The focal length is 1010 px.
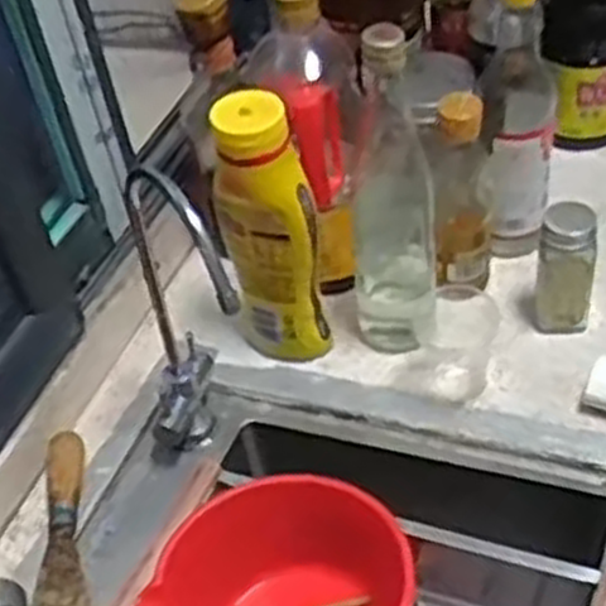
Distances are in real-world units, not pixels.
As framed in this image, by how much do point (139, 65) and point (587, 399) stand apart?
71.7cm

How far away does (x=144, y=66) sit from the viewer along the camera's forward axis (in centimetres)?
126.8

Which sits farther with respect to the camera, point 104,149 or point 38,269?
point 104,149

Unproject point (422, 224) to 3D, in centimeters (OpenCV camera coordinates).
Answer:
(9.9, -6.3, 85.4)

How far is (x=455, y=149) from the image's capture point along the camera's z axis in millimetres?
869

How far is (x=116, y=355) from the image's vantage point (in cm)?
90.7

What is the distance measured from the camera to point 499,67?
91.1cm

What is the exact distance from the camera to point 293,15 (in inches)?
32.56

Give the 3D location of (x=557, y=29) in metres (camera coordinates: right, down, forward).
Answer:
(0.269, -0.283, 1.107)

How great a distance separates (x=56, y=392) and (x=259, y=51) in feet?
1.061

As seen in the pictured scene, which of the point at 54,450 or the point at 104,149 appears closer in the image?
the point at 54,450

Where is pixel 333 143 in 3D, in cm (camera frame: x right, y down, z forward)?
(2.7, -13.2, 88.7)

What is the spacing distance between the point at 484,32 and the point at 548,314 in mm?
261

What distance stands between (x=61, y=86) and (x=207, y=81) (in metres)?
0.125

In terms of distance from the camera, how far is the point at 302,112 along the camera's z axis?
86.1cm

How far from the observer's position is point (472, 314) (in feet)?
2.754

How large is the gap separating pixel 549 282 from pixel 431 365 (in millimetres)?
128

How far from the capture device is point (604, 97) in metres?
1.091

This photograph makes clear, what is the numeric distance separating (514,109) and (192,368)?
0.393 meters

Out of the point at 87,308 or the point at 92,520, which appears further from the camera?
the point at 87,308

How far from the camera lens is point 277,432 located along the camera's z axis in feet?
2.800
